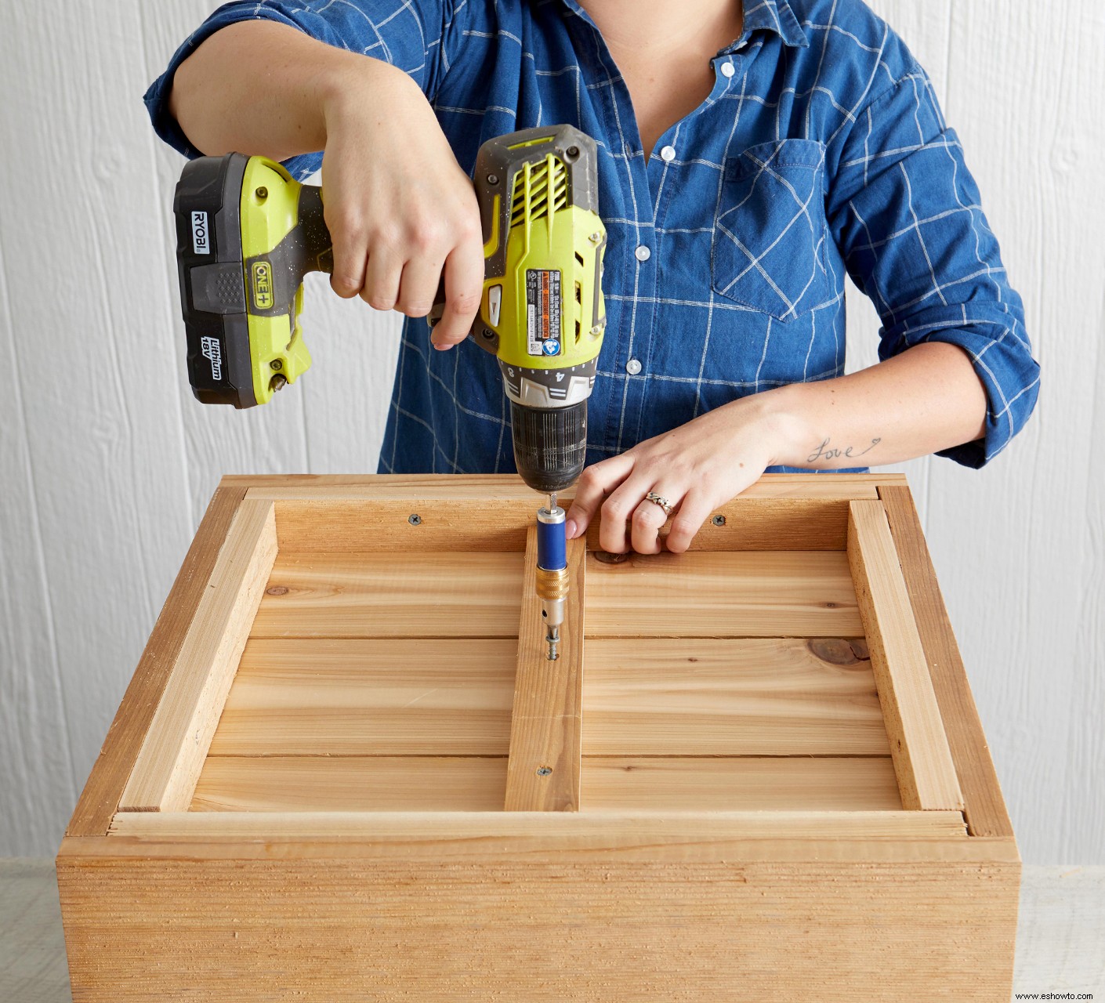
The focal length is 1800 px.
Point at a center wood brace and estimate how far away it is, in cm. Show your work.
Pixel: (548, 698)
Edge pixels: (535, 528), (539, 811)
Apparent size = √((539 - 535)² + (811 - 528)²) = 283 px
Actual size ≈ 15.1 cm
Depth = focal length · actual size / apparent size = 1800 · 15.1 / 283 = 96.0 cm
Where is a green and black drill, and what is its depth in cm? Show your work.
Pixel: (514, 316)
Edge pixels: (178, 237), (598, 342)
Apparent size = √((598 - 178)² + (342 - 237)²) = 433 px
Actual size ≈ 23.7 cm
Depth = focal length · actual size / apparent size = 1800 · 23.7 / 433 = 98.5 cm
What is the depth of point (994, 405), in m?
1.231
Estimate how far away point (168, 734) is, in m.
0.931
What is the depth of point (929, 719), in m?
0.934
